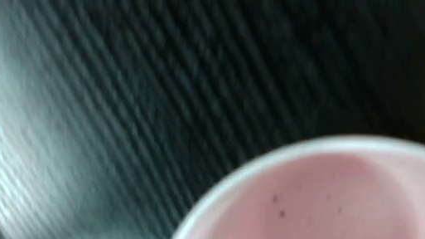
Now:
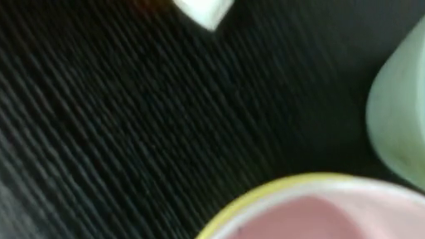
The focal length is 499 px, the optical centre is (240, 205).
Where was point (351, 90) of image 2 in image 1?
out of view
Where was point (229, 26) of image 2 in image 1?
out of view
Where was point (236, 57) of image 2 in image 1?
out of view
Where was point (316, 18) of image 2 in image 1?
out of view
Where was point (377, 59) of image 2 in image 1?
out of view
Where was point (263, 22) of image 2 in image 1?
out of view
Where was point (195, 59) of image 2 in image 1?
out of view
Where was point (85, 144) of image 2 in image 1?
out of view
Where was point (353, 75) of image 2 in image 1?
out of view
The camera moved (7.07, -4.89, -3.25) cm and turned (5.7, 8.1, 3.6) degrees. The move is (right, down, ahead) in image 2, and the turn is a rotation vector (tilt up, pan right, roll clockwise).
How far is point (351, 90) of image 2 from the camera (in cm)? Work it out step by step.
Same point in image 1: out of view, so can't triangulate
Depth ≈ 20.0 cm
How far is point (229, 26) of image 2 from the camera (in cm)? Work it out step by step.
Same point in image 1: out of view, so can't triangulate
Depth ≈ 19.7 cm
